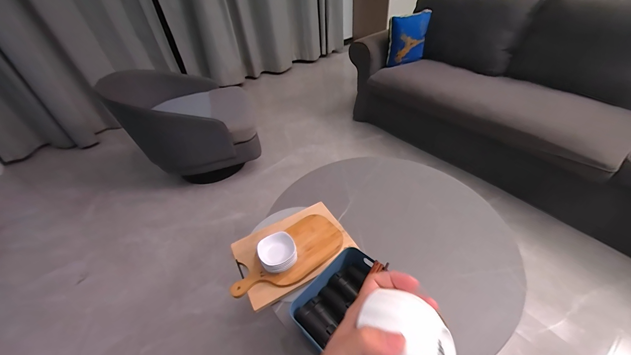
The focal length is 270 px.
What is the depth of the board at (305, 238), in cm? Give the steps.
Opposite edges: (232, 296), (329, 221)
Actual span ≈ 36.6 cm
Apparent span = sqrt((329 - 232)^2 + (296 - 221)^2) = 123 px
Depth = focal length * actual span / apparent span = 270 * 36.6 / 123 = 80.3 cm
